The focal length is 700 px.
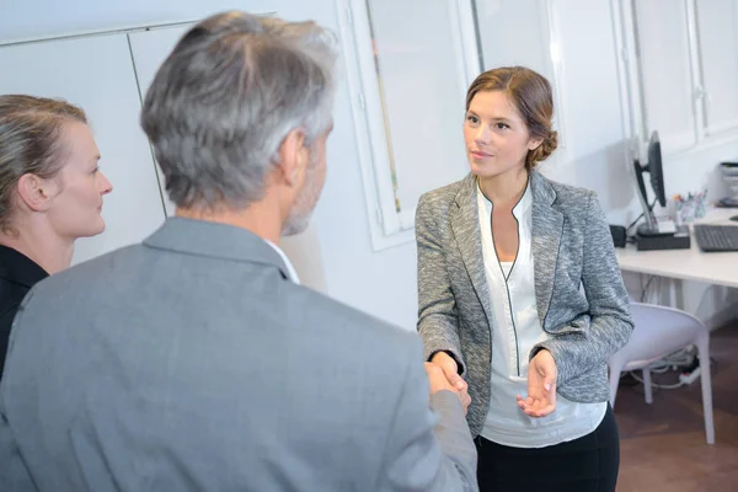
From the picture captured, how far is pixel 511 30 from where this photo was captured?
3.27 metres

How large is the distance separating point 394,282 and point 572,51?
149 centimetres

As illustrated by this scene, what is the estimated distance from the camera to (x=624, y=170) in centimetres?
367

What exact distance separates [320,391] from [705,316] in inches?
152

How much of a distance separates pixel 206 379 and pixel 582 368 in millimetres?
1043

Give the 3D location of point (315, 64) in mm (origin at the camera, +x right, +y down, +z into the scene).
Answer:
(-63, -212, 814)

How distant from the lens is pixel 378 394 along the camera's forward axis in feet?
2.38

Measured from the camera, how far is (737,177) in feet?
12.8

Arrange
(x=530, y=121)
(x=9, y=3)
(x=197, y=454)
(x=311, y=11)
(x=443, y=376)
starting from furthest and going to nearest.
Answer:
(x=311, y=11)
(x=9, y=3)
(x=530, y=121)
(x=443, y=376)
(x=197, y=454)

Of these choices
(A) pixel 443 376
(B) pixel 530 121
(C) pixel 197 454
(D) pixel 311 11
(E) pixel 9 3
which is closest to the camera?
(C) pixel 197 454

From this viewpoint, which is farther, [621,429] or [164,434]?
[621,429]

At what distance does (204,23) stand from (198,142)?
0.14 metres

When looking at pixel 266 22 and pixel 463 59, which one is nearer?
pixel 266 22

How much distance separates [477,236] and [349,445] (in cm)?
96

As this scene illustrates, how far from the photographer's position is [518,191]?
1688 millimetres

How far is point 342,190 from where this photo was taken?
111 inches

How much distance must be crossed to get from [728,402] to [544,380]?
2197mm

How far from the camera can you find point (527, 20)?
3307 mm

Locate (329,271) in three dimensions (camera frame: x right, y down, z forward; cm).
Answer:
(-16, 10, 280)

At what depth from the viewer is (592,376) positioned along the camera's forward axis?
1591mm

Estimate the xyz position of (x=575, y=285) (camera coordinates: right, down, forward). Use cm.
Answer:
(47, 9, 158)

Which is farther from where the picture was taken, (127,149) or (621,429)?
(621,429)

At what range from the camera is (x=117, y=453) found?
0.75 meters
